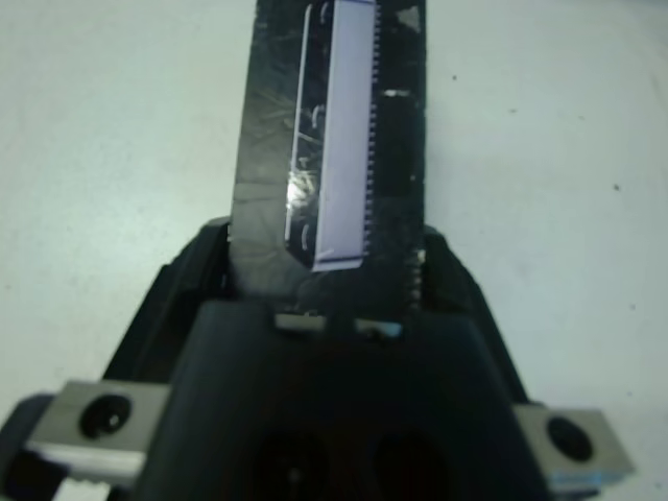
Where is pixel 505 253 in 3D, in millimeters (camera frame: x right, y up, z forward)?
(85, 0, 139)

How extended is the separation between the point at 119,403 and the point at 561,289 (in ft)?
0.55

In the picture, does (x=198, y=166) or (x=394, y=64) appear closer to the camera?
(x=394, y=64)

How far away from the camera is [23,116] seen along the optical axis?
0.12 meters

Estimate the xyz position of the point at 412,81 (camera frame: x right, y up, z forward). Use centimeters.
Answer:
(3.0, 5.4, 9.8)

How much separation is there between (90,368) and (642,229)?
0.25 m

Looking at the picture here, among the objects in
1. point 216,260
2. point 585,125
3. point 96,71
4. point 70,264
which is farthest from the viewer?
point 585,125

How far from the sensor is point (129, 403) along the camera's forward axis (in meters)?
0.05

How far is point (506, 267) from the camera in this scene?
0.451 feet

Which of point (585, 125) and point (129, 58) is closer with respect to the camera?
point (129, 58)

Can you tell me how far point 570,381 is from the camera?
0.421ft

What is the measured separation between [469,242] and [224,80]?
0.13m

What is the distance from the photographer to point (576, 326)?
0.13 metres

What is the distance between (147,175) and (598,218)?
21.0 cm

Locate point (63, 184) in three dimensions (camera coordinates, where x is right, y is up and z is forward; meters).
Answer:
(-0.099, 0.026, 0.118)

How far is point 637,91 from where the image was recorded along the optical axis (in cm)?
17.7

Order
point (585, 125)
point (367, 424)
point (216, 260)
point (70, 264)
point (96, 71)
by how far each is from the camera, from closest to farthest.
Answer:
point (367, 424)
point (216, 260)
point (70, 264)
point (96, 71)
point (585, 125)

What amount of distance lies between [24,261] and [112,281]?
32 mm

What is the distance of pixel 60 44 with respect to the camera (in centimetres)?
13.3

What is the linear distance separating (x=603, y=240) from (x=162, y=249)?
0.20 metres

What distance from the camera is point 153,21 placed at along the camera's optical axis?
0.14 meters

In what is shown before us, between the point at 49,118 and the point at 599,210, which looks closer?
the point at 49,118

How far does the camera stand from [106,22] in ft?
0.46
